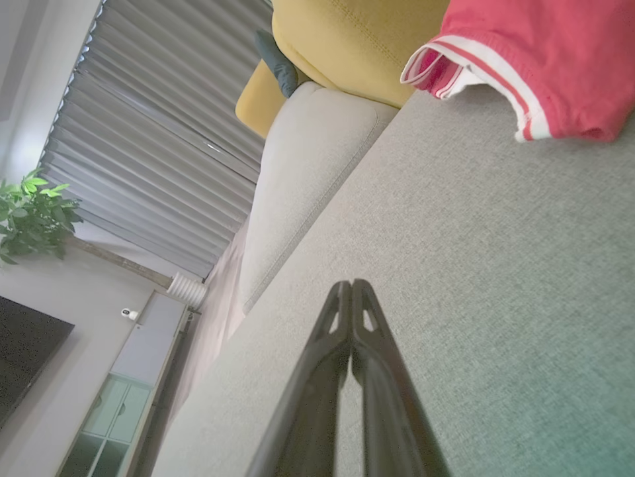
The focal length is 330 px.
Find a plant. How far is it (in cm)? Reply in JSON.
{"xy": [30, 214], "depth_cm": 272.1}
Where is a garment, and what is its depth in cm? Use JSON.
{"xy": [560, 59], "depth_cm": 15.2}
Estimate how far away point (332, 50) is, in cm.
66.4
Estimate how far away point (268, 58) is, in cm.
215.7
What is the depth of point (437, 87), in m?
0.262
